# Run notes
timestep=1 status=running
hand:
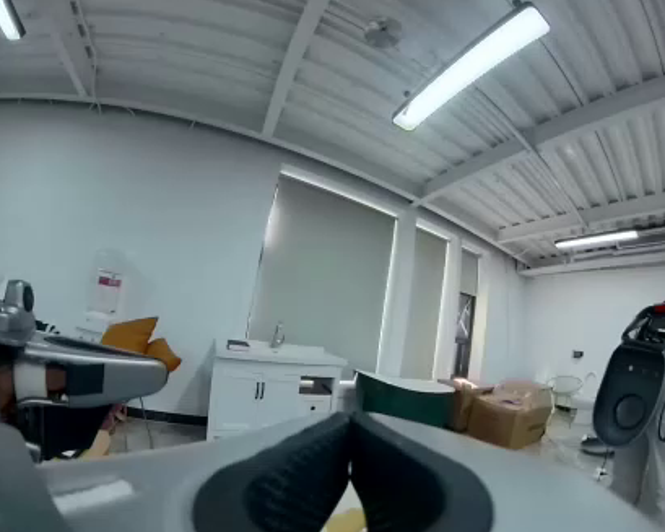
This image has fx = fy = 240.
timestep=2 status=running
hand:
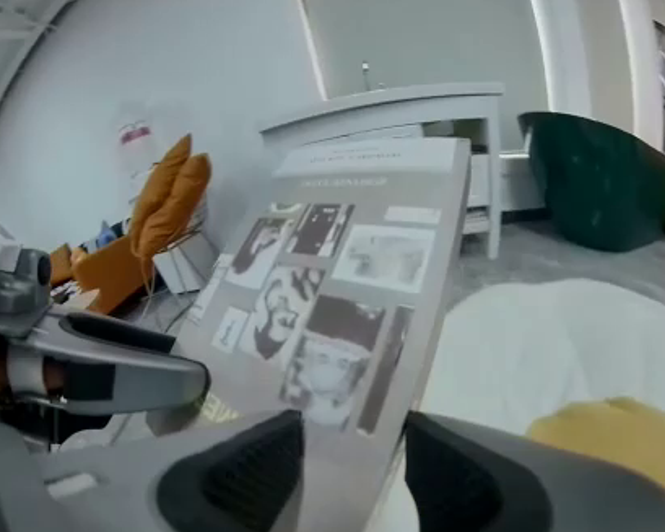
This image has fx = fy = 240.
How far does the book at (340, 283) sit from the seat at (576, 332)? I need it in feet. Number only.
1.7
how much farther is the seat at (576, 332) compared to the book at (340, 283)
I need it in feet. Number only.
0.7
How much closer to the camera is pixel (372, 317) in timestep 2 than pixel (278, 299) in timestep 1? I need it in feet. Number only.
6.9
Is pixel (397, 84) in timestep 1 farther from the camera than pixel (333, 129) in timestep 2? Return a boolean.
True
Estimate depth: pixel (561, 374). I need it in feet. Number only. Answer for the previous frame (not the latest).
8.5
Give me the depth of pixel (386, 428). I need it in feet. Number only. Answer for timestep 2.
0.3
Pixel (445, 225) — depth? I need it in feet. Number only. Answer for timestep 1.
9.9
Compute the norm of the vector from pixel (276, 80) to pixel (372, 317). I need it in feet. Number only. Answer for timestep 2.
5.0
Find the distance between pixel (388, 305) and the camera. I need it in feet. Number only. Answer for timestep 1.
8.6
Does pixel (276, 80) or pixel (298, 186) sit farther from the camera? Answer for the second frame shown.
pixel (276, 80)
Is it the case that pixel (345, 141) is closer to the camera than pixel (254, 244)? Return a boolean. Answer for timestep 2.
False
